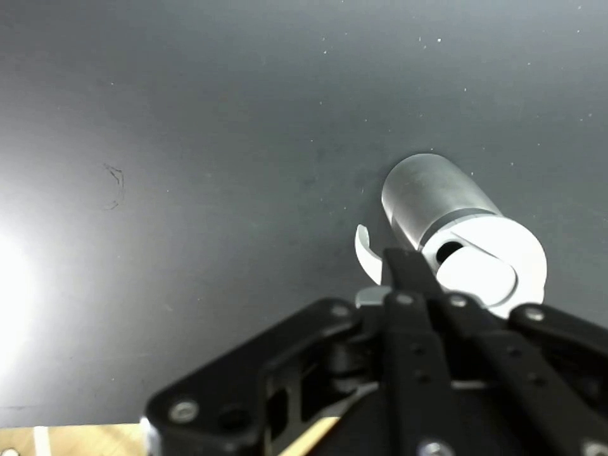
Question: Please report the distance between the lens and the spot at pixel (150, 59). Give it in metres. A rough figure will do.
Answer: 0.51m

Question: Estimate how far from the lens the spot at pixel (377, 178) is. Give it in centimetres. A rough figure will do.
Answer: 54cm

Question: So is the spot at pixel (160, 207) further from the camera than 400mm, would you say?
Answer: yes

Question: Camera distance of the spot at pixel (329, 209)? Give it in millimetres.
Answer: 557mm

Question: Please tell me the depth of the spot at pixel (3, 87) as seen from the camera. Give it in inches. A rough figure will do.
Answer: 21in

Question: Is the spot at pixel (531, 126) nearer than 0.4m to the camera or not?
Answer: no

